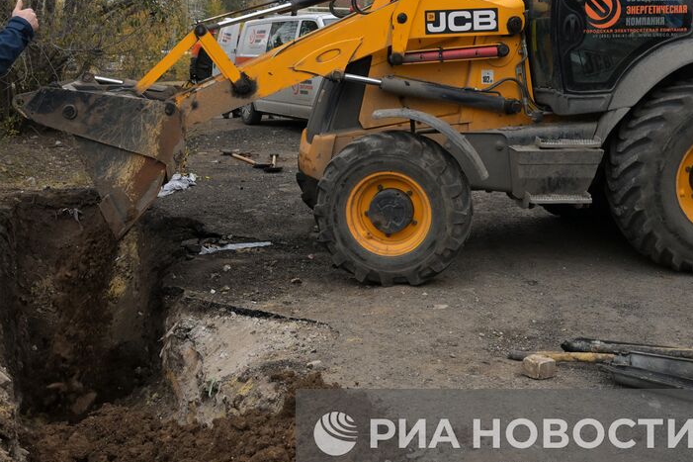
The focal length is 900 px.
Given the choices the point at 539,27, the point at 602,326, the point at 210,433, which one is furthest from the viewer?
the point at 539,27

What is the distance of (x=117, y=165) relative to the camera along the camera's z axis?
231 inches

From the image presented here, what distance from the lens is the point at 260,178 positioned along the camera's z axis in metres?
10.2

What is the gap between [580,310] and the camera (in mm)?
5763

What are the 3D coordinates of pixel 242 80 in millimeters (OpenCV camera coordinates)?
(-705, -1021, 6034)

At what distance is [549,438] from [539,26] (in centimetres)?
344

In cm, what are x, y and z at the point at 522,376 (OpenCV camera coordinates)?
(86, 70, 459)

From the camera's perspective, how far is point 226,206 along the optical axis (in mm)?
8737

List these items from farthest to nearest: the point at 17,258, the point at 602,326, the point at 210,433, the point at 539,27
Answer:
the point at 17,258 > the point at 539,27 > the point at 602,326 > the point at 210,433

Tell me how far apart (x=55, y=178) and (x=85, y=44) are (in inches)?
81.0

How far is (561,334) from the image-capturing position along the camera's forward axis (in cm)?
528

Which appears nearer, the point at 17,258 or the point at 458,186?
the point at 458,186

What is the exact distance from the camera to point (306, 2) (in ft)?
19.7

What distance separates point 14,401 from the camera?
17.4 feet

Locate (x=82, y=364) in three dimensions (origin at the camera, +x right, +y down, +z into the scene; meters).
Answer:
(-1.97, 0.99, 6.76)

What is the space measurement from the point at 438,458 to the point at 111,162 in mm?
3152

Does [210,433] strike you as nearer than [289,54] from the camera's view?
Yes

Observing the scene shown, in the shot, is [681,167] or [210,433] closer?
[210,433]

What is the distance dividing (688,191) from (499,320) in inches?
75.9

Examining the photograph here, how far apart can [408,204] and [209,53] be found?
67.0 inches

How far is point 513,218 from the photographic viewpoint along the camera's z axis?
836 centimetres

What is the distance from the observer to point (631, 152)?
20.4 feet

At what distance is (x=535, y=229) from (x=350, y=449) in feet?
14.6
